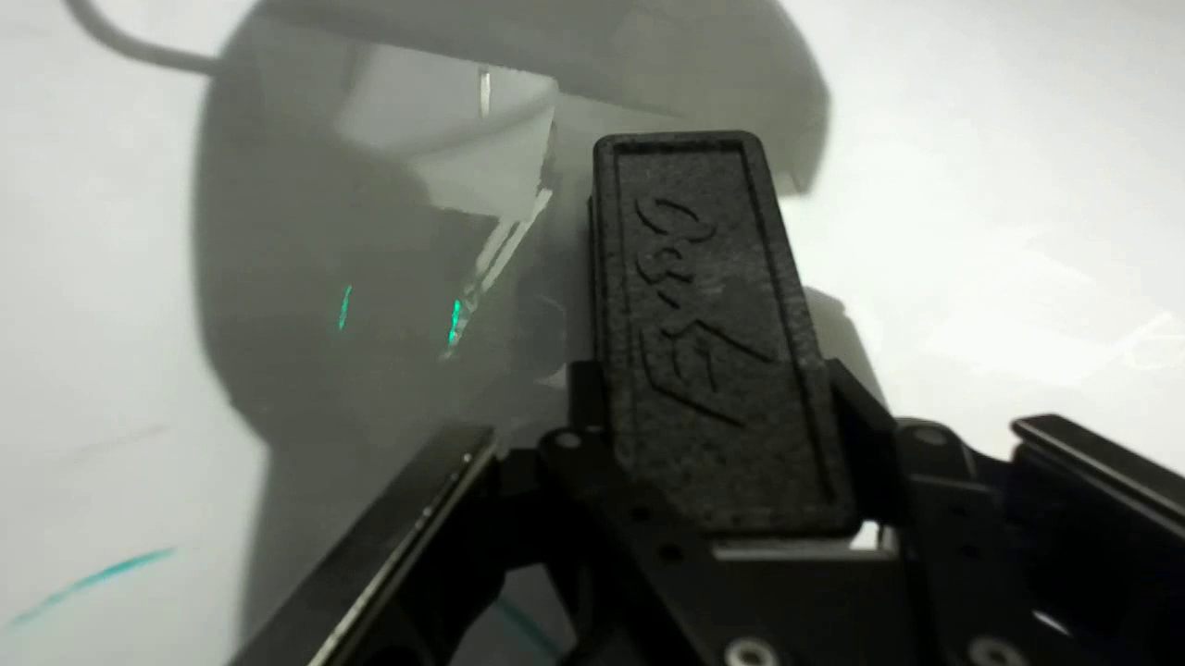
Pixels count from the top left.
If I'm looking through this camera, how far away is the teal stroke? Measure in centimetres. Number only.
14.6
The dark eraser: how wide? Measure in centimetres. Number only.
4.9
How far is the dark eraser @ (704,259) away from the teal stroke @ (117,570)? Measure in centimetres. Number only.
14.7
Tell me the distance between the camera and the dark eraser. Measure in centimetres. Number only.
16.2
